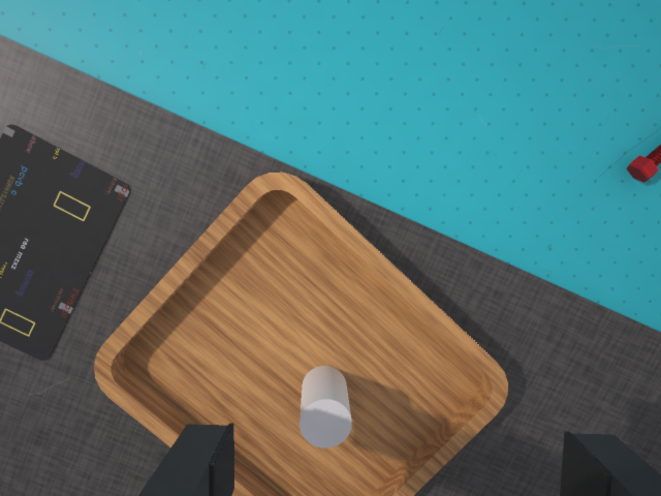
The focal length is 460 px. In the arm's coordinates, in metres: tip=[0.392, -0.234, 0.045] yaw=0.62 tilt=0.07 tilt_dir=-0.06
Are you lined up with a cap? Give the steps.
Cap: at (324, 407)
Spot straight below the gripper: (372, 376)
Gap right in the image ≈ -0.022 m
Gap up in the image ≈ 0.001 m
Image right, in the arm's axes = (cos(yaw), sin(yaw)) = (cos(0.62), sin(0.62)) = (0.814, 0.581)
Image up, in the arm's axes = (-sin(yaw), cos(yaw)) = (-0.581, 0.814)
Move = gap right · image right + gap up · image up = -0.022 · (0.814, 0.581) + 0.001 · (-0.581, 0.814) = (-0.018, -0.012) m
Goal = tip + move = (0.392, -0.234) + (-0.018, -0.012) = (0.374, -0.246) m
Length of the move = √((-0.018)² + (-0.012)²) = 0.022 m
Lined up (within 0.02 m)? 0.022 ≥ 0.02, so no
